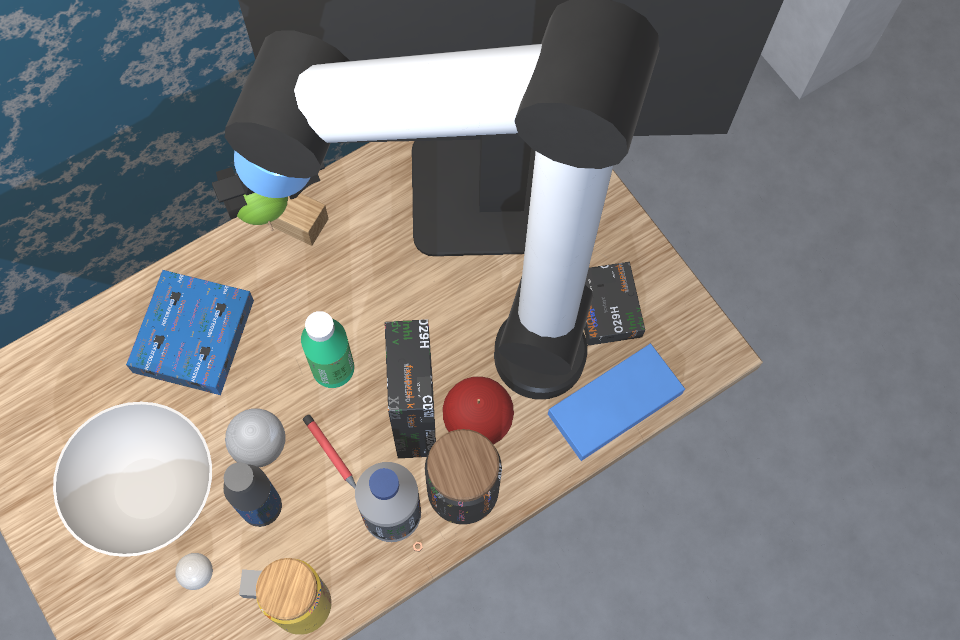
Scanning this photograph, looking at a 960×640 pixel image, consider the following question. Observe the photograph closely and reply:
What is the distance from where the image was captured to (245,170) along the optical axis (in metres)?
1.054

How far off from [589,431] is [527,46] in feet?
1.969

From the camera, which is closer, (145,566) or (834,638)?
(145,566)

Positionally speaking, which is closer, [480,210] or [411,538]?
[411,538]

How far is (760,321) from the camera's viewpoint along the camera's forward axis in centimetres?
237.7

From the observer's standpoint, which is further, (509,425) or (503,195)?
(503,195)

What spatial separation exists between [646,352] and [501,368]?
0.172 meters

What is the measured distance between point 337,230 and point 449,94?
0.613 meters

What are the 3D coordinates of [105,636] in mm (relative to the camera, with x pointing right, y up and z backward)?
(-406, -343, -1274)

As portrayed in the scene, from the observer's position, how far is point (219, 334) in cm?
136.5

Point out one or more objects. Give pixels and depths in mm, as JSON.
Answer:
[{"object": "bottle", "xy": [327, 350], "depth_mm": 1272}, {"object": "box", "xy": [615, 401], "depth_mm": 1353}]

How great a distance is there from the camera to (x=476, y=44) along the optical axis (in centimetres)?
115.8

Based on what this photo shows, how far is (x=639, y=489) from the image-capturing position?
88.61 inches

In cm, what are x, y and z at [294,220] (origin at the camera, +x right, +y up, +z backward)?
(-22.2, 11.9, -140.8)

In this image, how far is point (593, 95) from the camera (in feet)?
2.585

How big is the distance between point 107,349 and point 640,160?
4.630 feet

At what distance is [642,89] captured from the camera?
82.1cm

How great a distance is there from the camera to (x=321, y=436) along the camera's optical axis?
4.415ft
